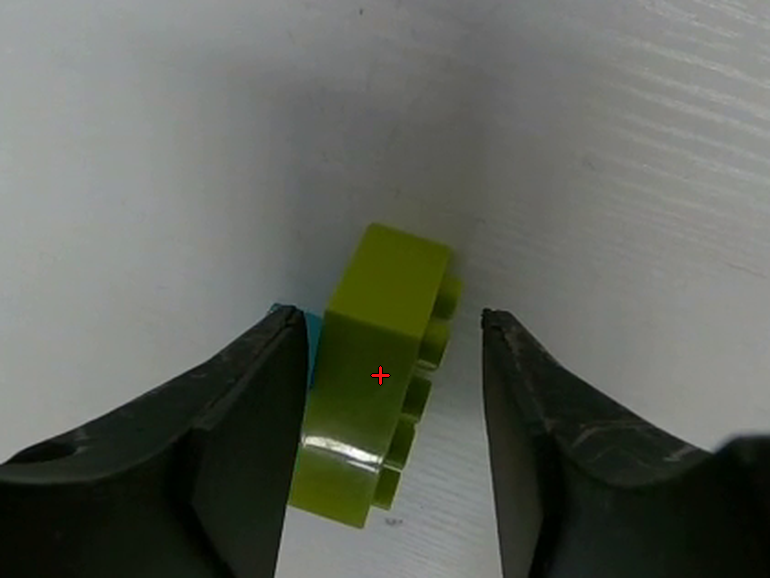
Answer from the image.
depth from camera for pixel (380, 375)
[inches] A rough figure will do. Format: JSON {"answer_in": 6}
